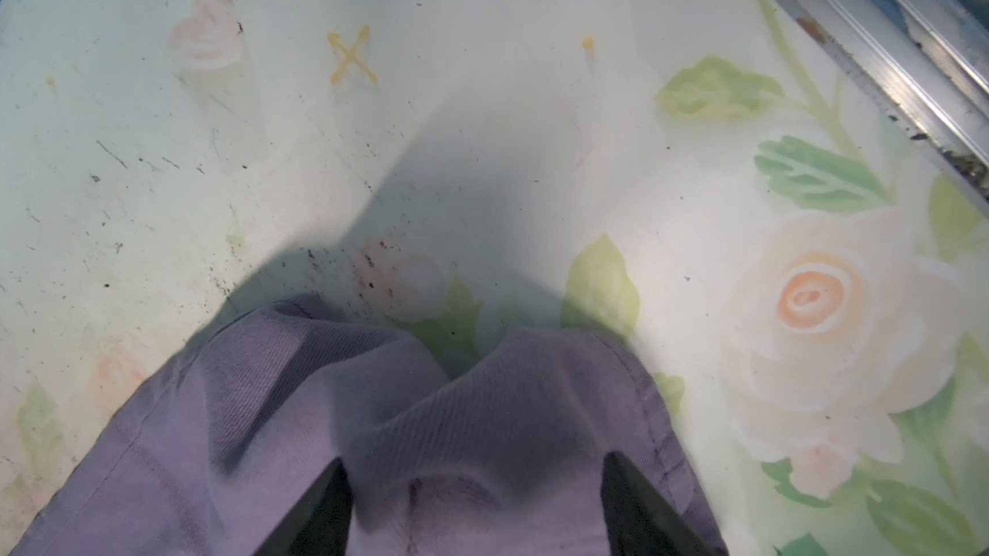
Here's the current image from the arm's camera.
Relative to my fingers, the metal rail at (x=896, y=44) is on my right.
Depth-wise, along the approach, the metal rail at (x=896, y=44) lies in front of the fingers by thirteen centimetres.
